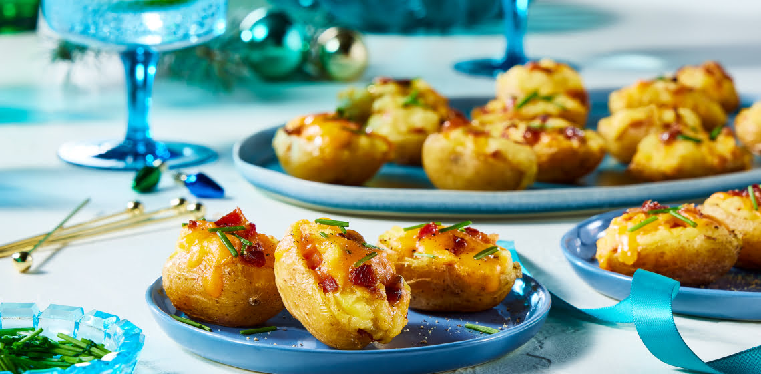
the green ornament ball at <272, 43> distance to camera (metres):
0.89
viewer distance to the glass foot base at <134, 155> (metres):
0.69
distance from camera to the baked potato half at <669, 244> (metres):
0.51
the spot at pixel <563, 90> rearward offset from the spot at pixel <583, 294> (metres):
0.20
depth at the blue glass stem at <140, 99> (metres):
0.70
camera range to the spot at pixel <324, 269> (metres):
0.46
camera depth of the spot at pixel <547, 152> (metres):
0.64
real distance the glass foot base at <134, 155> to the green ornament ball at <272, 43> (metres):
0.22
